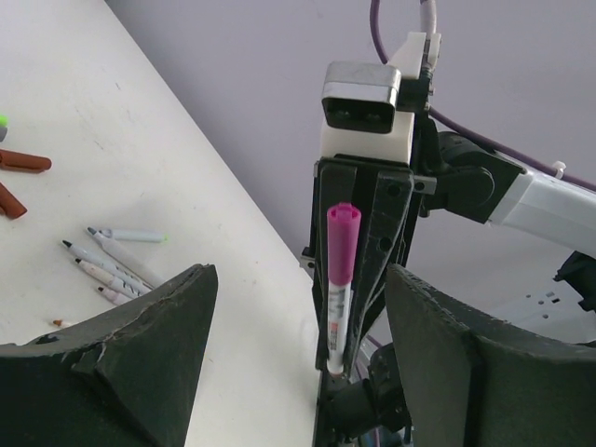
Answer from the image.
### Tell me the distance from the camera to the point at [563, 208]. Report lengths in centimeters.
32.1

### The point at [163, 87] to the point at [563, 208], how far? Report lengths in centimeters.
60.5

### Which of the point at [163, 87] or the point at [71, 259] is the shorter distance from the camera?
point at [71, 259]

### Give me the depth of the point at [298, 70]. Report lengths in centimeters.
65.0

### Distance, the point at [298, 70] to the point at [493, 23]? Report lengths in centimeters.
31.8

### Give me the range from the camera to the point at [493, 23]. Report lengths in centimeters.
56.3

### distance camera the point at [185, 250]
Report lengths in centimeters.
42.4

